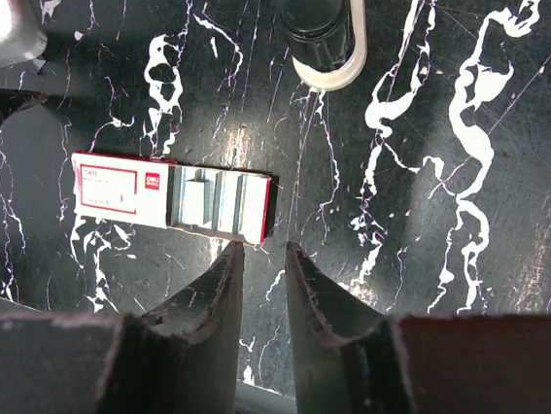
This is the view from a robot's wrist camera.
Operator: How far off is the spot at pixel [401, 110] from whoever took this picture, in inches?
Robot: From the lens, the spot at pixel [401, 110] is about 7.6 inches away.
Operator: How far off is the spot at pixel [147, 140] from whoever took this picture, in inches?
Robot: From the lens, the spot at pixel [147, 140] is about 9.1 inches away.
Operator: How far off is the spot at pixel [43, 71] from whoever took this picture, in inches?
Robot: From the lens, the spot at pixel [43, 71] is about 9.5 inches away.
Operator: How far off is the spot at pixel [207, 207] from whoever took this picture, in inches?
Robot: From the lens, the spot at pixel [207, 207] is about 8.8 inches away.
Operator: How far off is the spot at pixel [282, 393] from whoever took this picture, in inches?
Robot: From the lens, the spot at pixel [282, 393] is about 9.5 inches away.
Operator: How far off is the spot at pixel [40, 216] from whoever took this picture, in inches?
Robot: From the lens, the spot at pixel [40, 216] is about 10.3 inches away.
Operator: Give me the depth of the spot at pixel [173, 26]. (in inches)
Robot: From the viewpoint of this photo, the spot at pixel [173, 26] is 8.4 inches away.
